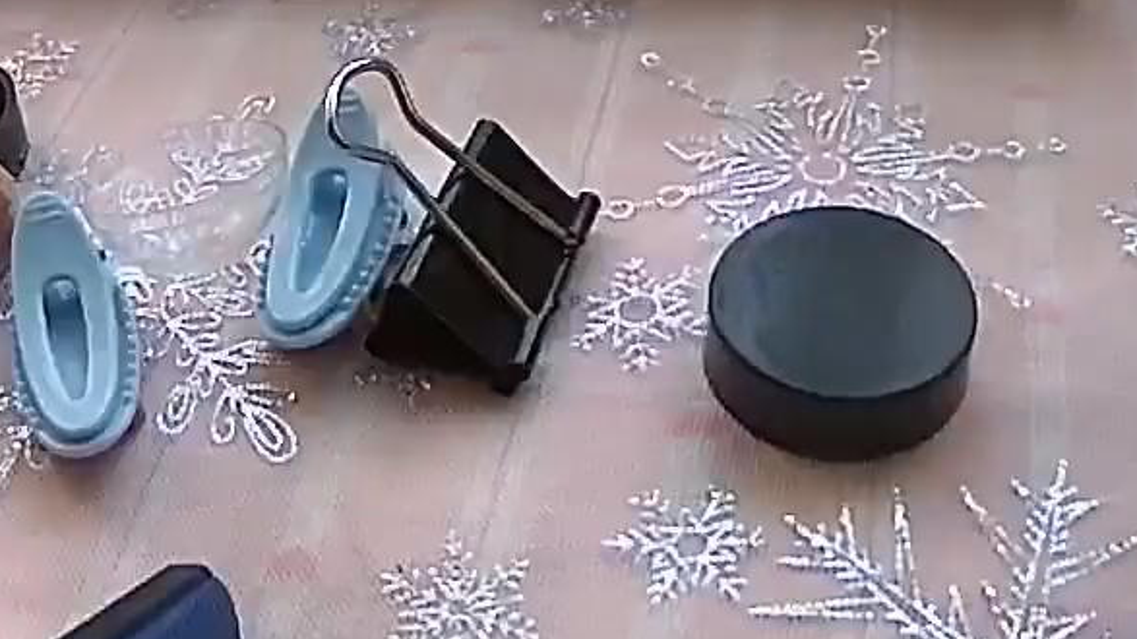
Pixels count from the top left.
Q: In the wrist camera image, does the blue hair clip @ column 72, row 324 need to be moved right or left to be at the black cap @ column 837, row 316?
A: Right.
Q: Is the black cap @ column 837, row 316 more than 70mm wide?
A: No.
